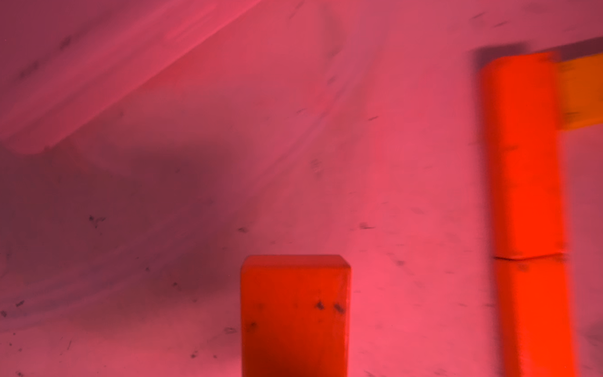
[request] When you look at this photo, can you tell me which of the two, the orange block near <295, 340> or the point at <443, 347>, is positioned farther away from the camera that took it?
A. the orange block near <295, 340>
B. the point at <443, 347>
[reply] B.
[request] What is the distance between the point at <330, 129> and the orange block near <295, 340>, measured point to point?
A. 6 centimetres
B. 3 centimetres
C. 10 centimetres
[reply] C.
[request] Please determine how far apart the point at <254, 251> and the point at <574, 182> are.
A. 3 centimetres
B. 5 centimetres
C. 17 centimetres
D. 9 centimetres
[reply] C.
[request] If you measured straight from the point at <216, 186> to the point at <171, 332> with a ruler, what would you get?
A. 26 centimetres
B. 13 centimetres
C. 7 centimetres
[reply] C.
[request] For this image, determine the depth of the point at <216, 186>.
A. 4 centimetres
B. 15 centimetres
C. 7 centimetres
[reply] B.
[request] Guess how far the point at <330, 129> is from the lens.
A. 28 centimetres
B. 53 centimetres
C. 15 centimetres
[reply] C.
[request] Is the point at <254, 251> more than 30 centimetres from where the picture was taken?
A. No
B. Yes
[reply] A.
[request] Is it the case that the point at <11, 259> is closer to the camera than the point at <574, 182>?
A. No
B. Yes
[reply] B.
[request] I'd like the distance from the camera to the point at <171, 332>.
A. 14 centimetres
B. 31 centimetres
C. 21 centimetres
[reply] A.
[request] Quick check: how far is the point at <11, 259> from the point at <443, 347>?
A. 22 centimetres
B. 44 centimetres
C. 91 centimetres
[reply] A.
